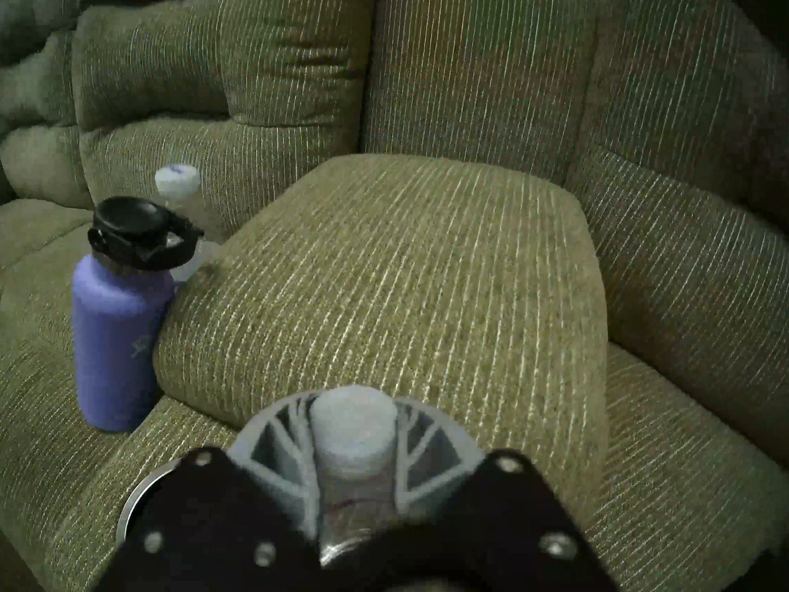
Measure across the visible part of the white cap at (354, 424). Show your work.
Actual span ≈ 2.9 cm
Edges: (348, 386), (364, 478)
Apparent span = sqrt((364 - 348)^2 + (478 - 386)^2) = 93 px
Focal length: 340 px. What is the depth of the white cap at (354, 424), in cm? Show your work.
Distance from the camera = focal length * actual span / apparent span = 340 * 2.9 / 93 = 10.6 cm
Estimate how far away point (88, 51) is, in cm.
46.7
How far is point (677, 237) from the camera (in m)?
0.286
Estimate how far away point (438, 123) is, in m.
0.441
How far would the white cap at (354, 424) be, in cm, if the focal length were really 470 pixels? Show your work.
Distance from the camera = focal length * actual span / apparent span = 470 * 2.9 / 93 = 14.7 cm
